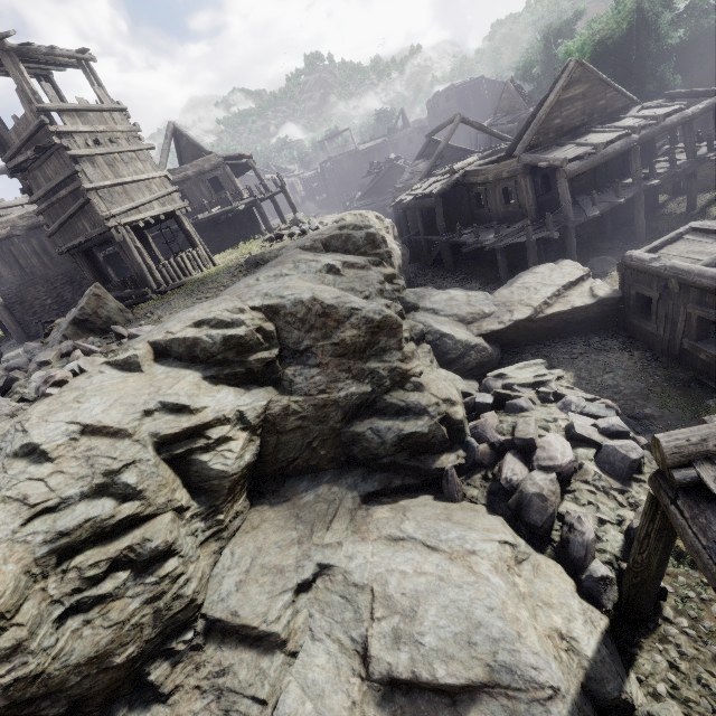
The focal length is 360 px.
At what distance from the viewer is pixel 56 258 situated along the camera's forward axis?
19.6 metres

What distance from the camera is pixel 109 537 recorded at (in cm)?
565

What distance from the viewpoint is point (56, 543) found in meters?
5.15

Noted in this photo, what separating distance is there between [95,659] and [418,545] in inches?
215

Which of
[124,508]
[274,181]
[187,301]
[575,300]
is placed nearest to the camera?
[124,508]

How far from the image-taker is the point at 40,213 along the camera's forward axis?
539 inches

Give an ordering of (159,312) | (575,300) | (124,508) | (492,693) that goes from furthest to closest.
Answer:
(575,300), (159,312), (124,508), (492,693)

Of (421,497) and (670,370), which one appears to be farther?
(670,370)

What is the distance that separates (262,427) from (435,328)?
24.7 ft

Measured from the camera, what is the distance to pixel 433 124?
61812 millimetres

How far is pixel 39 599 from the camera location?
4.93 metres

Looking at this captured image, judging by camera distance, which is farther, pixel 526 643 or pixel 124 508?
pixel 124 508

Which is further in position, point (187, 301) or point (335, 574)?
point (187, 301)

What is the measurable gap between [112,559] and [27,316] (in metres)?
20.3

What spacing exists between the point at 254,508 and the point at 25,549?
12.6 ft

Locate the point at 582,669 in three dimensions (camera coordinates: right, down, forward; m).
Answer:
(3.38, 4.70, 5.40)

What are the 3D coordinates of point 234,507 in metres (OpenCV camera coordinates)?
(-2.55, 3.08, 7.38)

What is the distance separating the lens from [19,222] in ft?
60.9

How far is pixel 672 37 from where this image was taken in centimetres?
2227

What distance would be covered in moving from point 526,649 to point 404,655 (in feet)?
6.05

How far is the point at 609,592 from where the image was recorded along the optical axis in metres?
6.67

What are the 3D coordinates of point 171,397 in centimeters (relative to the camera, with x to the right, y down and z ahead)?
(-356, 76, 684)

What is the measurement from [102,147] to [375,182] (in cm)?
2873
